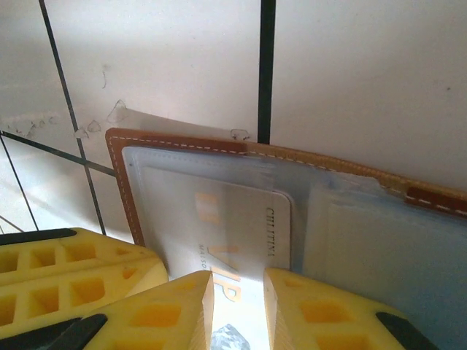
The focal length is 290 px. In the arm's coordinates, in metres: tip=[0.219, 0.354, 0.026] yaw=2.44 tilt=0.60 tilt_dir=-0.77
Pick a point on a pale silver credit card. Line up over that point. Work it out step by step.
Pale silver credit card: at (228, 229)
Going straight down, the gripper lands at: (245, 277)
Gap right in the picture: about -0.007 m
Gap up in the picture: about 0.018 m
Picture right, in the arm's axes = (cos(yaw), sin(yaw)) = (cos(2.44), sin(2.44)) = (-0.764, 0.645)
Picture up, in the arm's axes = (-sin(yaw), cos(yaw)) = (-0.645, -0.764)
Move = gap right * picture right + gap up * picture up = -0.007 * (-0.764, 0.645) + 0.018 * (-0.645, -0.764) = (-0.006, -0.018) m
New position = tip + move = (0.219, 0.354) + (-0.006, -0.018) = (0.213, 0.336) m
Length of the move = sqrt((-0.006)^2 + (-0.018)^2) = 0.019 m
Lined up to begin with (within 0.02 m)? 0.019 < 0.02, so yes
